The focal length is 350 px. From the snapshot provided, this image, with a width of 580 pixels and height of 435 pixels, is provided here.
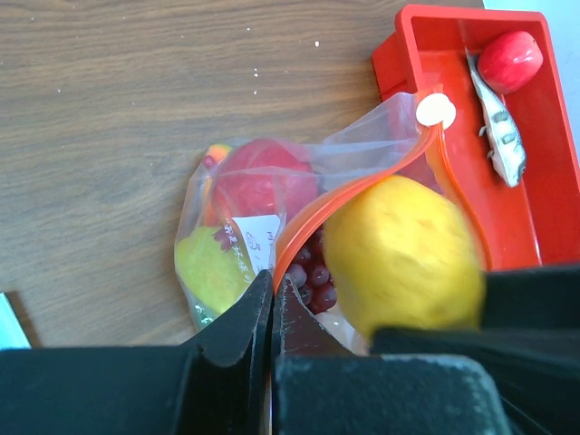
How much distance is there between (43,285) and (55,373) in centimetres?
31.4

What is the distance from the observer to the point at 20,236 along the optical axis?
27.9cm

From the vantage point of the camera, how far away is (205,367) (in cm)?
4.0

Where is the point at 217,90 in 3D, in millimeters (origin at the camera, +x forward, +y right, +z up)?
(361, -80, 133)

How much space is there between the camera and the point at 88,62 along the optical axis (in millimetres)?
311

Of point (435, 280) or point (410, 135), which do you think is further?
point (410, 135)

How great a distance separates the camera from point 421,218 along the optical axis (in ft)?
0.476

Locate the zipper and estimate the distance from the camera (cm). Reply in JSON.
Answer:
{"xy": [362, 181], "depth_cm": 14.4}

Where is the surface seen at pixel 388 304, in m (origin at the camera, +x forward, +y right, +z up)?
(0.142, 0.037, -0.034)

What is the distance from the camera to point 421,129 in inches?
6.56

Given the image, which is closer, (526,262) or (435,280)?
(435,280)

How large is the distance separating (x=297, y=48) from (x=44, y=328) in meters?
0.373

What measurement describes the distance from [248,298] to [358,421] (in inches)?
3.20

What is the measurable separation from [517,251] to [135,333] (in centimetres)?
54.6

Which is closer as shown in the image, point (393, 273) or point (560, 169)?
point (393, 273)

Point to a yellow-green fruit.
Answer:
(210, 266)

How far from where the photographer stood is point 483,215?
521mm

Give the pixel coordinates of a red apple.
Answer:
(258, 186)

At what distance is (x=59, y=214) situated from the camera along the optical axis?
292mm

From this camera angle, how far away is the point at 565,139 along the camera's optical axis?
1.659 ft
